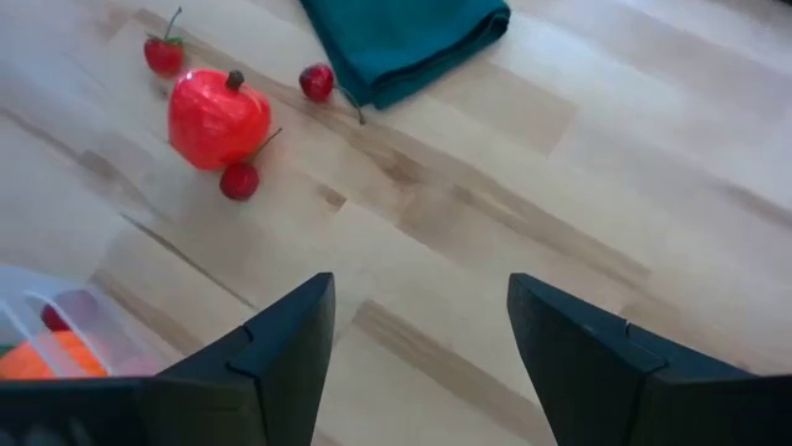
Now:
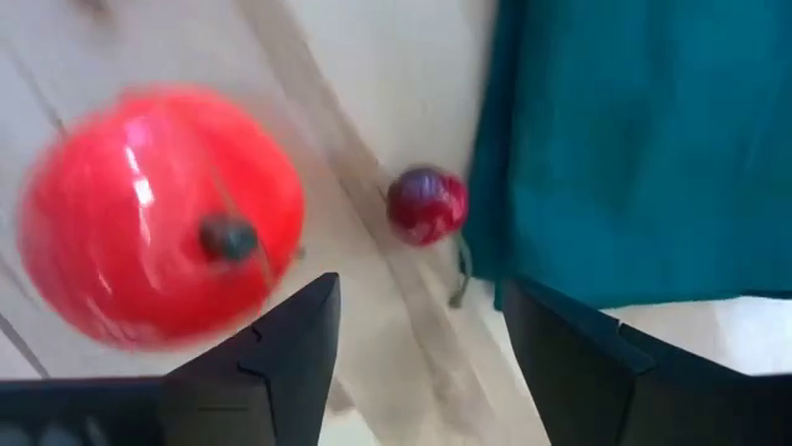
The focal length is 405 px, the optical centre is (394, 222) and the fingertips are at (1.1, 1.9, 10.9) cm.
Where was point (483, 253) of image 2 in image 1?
[354, 87]
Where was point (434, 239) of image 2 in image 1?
[329, 93]
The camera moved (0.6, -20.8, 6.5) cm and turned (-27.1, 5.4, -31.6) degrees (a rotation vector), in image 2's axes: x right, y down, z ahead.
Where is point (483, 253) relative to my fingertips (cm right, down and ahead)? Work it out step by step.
In image 1: (354, 87)
Lens distortion: small
Without the rotation = (354, 87) rotated by (27.1, -5.4, 31.6) degrees = (466, -195)
Disparity in y = -195 - 253 = -448 px
Pixels from centre = -195 - 222 = -417 px
Depth = (focal length * move down - pixels from centre * move ahead) / disparity = (405 * (-20.8) - (-417) * 6.5) / (-448) = (-8424 - (-2710.5)) / (-448) = -5713.5 / (-448) = 12.8 cm
Right of the camera = (x - centre x) * depth / focal length = (483 - 394) * 12.8 / 405 = 2.8 cm
Down from the camera = (y - centre y) * depth / focal length = (253 - 222) * 12.8 / 405 = 1.0 cm
From the fingertips = (right, down, depth) - fingertips = (2.8, 1.0, 12.8) - (1.1, 1.9, 10.9) = (1.7, -0.9, 1.9) cm
Between the fingers? no
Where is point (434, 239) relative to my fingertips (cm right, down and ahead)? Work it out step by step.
In image 1: (329, 93)
Lens distortion: small
Without the rotation = (329, 93) rotated by (27.1, -5.4, 31.6) degrees = (433, -209)
Disparity in y = -209 - 239 = -448 px
Pixels from centre = -209 - 222 = -431 px
Depth = (focal length * move down - pixels from centre * move ahead) / disparity = (405 * (-20.8) - (-431) * 6.5) / (-448) = (-8424 - (-2801.5)) / (-448) = -5622.5 / (-448) = 12.6 cm
Right of the camera = (x - centre x) * depth / focal length = (434 - 394) * 12.6 / 405 = 1.2 cm
Down from the camera = (y - centre y) * depth / focal length = (239 - 222) * 12.6 / 405 = 0.5 cm
From the fingertips = (right, down, depth) - fingertips = (1.2, 0.5, 12.6) - (1.1, 1.9, 10.9) = (0.1, -1.4, 1.7) cm
Between the fingers? no
